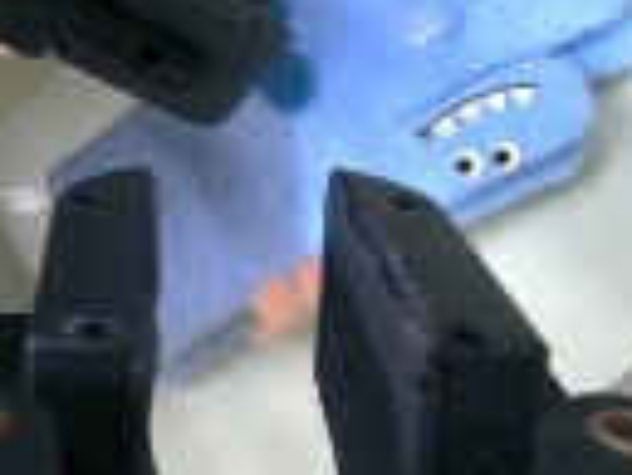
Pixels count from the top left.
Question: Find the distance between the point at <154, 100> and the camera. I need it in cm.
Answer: About 19.8 cm.

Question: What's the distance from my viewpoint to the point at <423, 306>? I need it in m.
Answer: About 0.080 m.

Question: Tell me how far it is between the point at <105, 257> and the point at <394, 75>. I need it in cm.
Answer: About 15.0 cm.

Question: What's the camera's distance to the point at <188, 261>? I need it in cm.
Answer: About 22.8 cm.

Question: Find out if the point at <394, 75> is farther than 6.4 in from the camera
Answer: Yes.

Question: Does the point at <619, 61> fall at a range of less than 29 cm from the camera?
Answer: Yes.

